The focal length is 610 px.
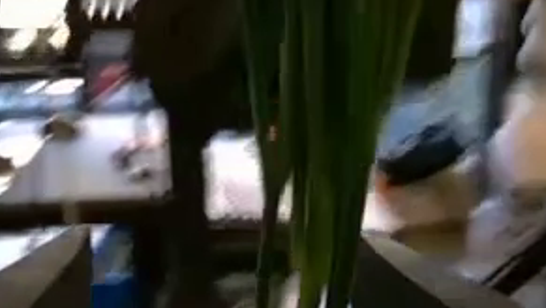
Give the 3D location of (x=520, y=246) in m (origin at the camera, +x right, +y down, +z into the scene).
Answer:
(0.234, 0.089, 0.632)

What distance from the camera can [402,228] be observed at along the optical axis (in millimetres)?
3633

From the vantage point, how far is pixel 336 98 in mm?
82

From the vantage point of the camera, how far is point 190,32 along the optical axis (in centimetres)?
14.1

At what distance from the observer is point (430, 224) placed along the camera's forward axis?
12.036ft

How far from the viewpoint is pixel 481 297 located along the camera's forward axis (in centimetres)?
7.8

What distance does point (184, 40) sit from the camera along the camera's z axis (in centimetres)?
14.2

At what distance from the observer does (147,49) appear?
0.470ft

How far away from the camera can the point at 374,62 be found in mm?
82

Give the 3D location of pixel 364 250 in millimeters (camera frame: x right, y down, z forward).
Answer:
(14, 15, 97)

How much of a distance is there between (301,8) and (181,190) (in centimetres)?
48.9

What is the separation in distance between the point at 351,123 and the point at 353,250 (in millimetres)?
20

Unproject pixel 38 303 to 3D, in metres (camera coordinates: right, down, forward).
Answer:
(-0.029, 0.019, 0.072)

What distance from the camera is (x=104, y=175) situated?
1064 millimetres

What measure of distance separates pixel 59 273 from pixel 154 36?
2.99 inches
